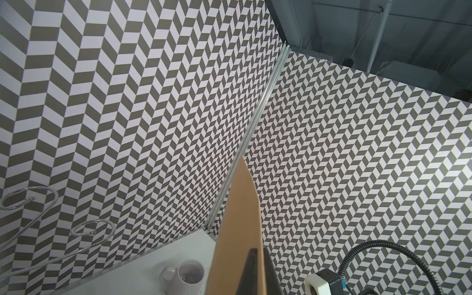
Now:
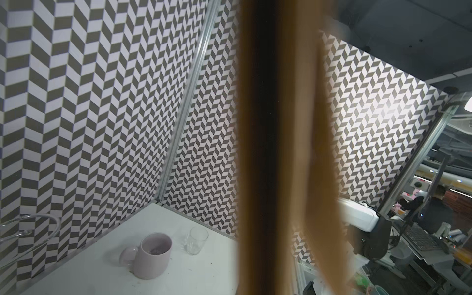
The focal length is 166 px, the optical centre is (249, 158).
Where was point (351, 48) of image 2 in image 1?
[430, 94]
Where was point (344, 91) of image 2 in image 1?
[424, 144]
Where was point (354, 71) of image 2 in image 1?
[436, 119]
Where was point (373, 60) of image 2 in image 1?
[468, 106]
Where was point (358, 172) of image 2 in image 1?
[453, 255]
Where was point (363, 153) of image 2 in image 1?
[460, 228]
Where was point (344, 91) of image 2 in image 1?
[423, 144]
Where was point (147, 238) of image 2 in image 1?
[185, 263]
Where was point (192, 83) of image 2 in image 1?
[250, 128]
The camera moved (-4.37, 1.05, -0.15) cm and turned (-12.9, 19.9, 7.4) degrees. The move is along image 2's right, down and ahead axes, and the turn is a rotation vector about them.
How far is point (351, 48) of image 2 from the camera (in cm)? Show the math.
Match in image 1: (430, 94)
Lens distortion: small, but non-square pixels can throw off triangulation
Depth by eye ≈ 64.8 cm
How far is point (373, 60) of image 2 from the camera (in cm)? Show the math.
Match in image 1: (468, 106)
Lens distortion: small, but non-square pixels can throw off triangulation
Depth by eye ≈ 64.8 cm
